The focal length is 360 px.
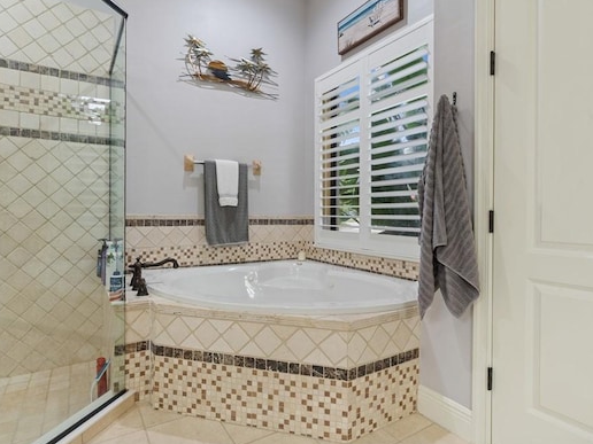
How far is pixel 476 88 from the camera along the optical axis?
61.7 inches

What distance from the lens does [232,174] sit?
111 inches

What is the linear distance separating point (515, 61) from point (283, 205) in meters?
2.08

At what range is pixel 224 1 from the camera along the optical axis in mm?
2929

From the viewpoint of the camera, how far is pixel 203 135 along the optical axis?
2.86m

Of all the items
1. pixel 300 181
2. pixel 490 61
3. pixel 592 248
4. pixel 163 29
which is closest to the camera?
pixel 592 248

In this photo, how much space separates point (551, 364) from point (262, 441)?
1.17 m

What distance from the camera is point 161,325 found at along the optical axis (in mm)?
1767

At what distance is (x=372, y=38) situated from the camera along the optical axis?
2.55 metres

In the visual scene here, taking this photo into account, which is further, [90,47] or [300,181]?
[300,181]

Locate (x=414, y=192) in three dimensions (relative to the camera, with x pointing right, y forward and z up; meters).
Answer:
(0.71, 2.25, 0.18)

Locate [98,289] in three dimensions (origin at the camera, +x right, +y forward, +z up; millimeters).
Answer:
(-1145, 2012, -390)

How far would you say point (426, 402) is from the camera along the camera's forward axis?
71.0 inches

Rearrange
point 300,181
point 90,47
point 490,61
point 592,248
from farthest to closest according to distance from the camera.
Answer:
point 300,181 → point 90,47 → point 490,61 → point 592,248

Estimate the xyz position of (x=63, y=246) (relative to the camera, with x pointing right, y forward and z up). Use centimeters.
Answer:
(-133, 198, -14)

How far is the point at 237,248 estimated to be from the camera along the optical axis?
9.74 ft

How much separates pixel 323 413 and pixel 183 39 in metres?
2.75

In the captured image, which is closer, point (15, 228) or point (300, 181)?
point (15, 228)

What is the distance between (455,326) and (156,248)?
6.65 feet

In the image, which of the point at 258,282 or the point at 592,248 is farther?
the point at 258,282

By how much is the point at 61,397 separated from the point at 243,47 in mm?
2786

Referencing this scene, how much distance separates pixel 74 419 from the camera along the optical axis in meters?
1.53

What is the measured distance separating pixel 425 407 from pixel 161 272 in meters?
1.80
